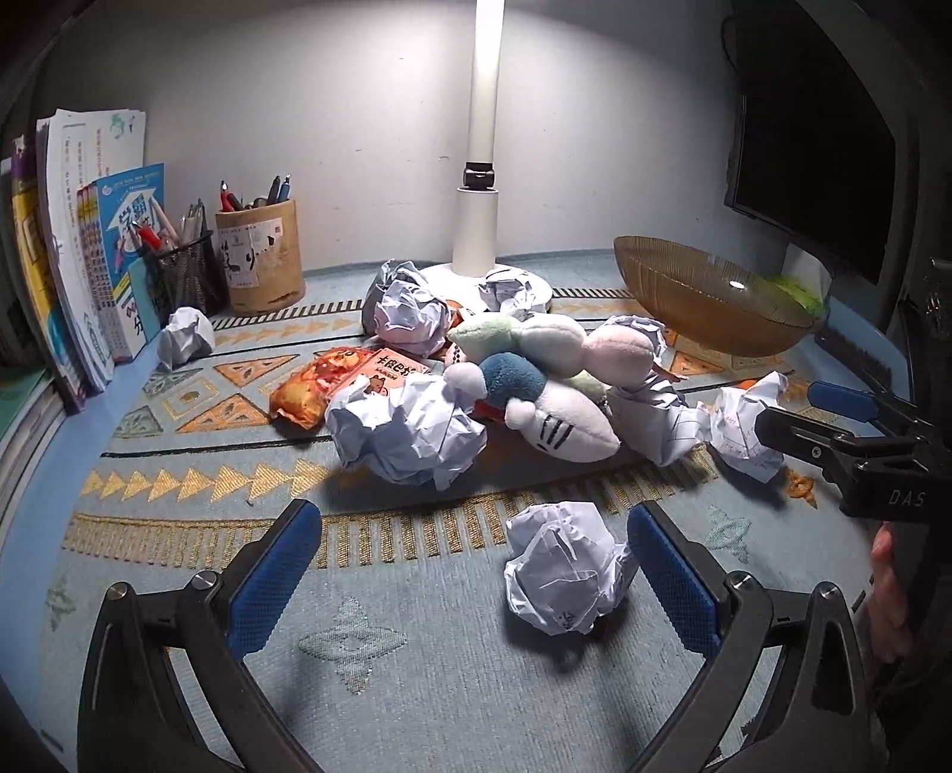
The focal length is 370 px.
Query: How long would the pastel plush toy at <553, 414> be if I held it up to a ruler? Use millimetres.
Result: 84
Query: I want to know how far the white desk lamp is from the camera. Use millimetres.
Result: 387
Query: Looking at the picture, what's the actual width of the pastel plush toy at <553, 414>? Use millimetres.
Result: 31
